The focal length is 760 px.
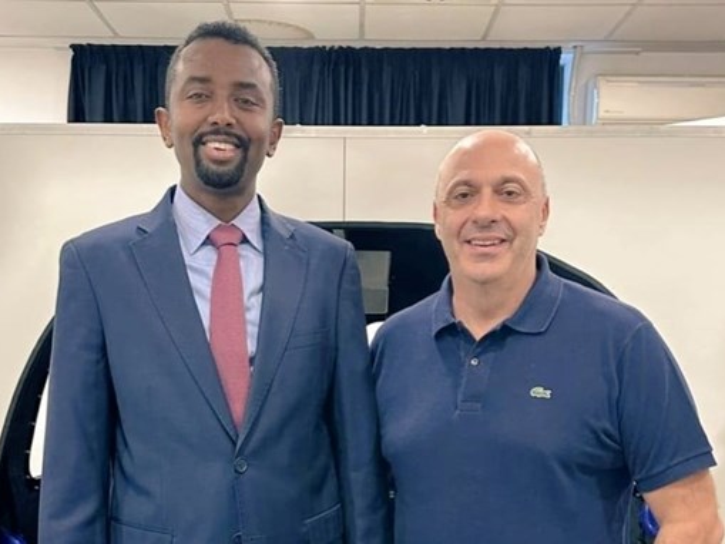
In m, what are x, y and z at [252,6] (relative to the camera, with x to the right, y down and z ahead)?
(-0.61, -1.48, 4.21)

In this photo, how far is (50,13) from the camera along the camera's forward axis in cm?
440

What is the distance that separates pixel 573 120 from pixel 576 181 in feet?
11.1

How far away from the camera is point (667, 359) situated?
3.85 ft

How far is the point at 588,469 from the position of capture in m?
1.17

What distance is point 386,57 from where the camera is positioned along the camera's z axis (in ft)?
16.2

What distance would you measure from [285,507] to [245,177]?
0.52 meters

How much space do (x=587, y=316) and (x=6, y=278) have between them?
1.39 m

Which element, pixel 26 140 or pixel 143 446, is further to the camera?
pixel 26 140

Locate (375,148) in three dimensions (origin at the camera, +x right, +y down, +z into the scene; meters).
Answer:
(0.03, -0.30, 1.87)

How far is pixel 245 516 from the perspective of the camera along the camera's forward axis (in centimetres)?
111

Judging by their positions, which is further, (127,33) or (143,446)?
(127,33)

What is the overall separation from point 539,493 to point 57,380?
0.74 meters

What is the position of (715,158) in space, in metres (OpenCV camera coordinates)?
(0.86, -0.28, 1.84)

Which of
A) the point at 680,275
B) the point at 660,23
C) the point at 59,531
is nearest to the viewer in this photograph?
the point at 59,531

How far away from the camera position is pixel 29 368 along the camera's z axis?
1861 mm

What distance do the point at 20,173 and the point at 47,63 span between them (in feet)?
11.8

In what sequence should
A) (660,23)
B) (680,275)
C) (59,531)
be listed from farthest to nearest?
(660,23) > (680,275) > (59,531)

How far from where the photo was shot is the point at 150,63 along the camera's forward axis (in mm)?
4919

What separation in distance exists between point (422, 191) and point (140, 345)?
3.08 feet

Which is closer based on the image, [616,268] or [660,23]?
[616,268]

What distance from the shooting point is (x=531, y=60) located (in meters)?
4.90

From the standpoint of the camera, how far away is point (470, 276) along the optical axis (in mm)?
1243
